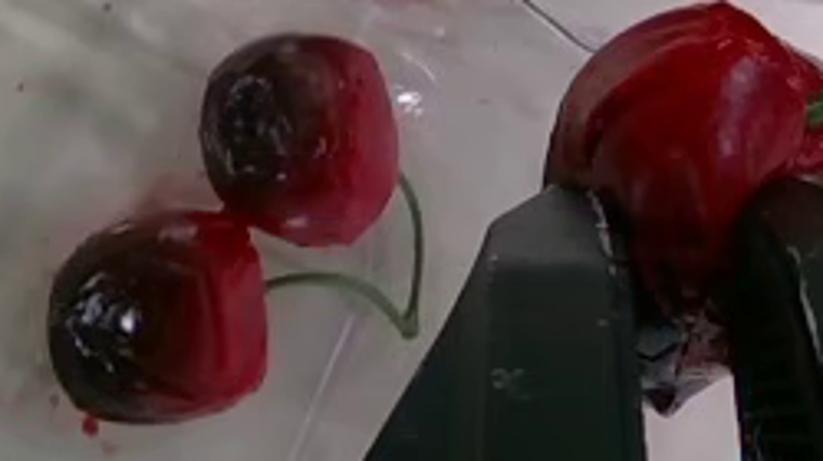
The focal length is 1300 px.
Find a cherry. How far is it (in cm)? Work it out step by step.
Position in the image: (159, 301)
Edge pixels: (51, 317), (265, 317)
Apparent size = 265 − 51 = 214 px
Physical size ≈ 2.8 cm
Depth = focal length × physical size ÷ apparent size = 1300 × 2.8 ÷ 214 = 17.0 cm
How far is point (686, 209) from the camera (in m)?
0.092
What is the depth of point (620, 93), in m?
0.097
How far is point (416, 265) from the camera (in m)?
0.225
